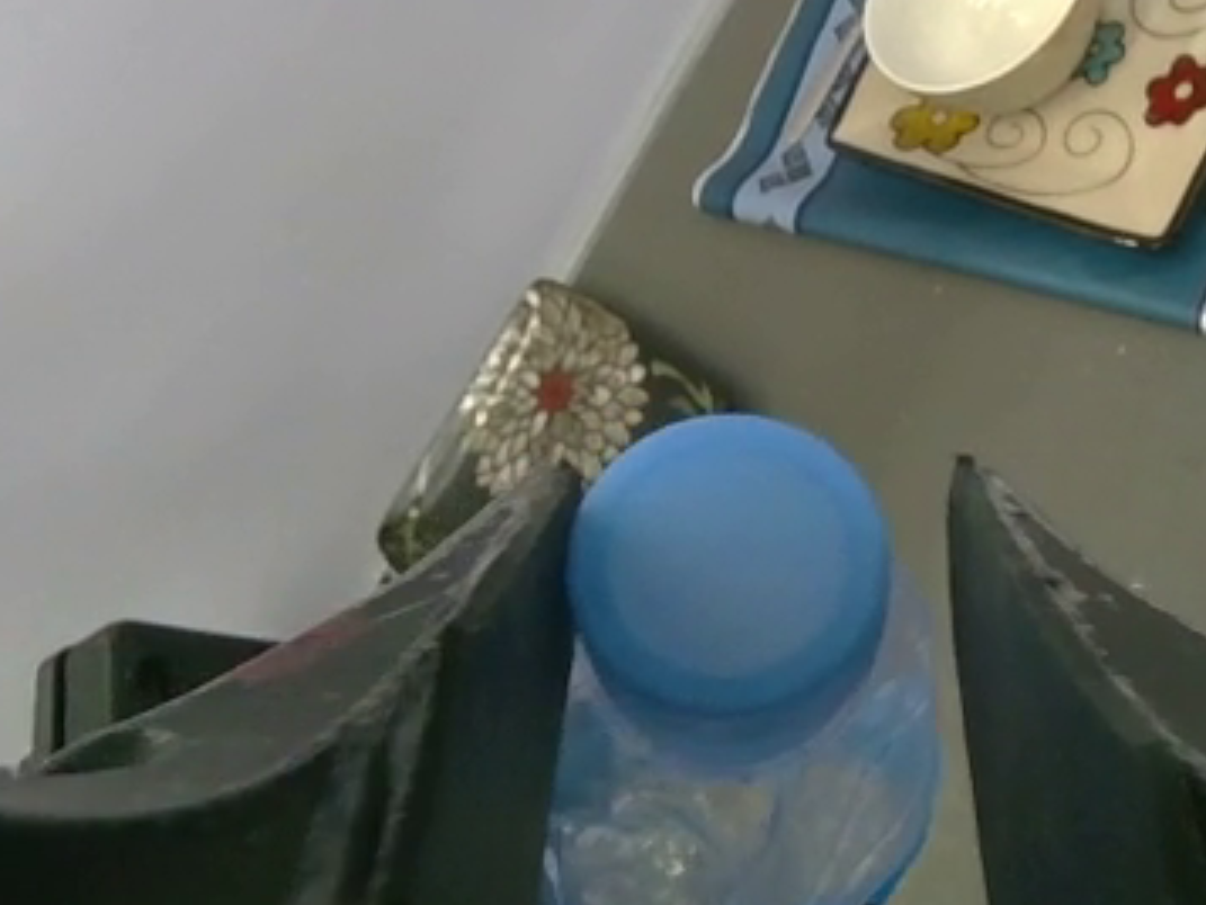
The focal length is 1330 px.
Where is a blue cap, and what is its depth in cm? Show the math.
Pixel: (727, 552)
Edges: (729, 417), (729, 747)
Size in the image = 747 − 417 = 330 px
Actual size ≈ 3.2 cm
Depth = focal length × actual size ÷ size in the image = 1330 × 3.2 ÷ 330 = 12.9 cm
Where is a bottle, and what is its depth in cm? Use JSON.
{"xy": [751, 754], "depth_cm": 13.0}
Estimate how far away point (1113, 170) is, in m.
0.619
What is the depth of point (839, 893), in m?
0.200
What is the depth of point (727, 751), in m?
0.129
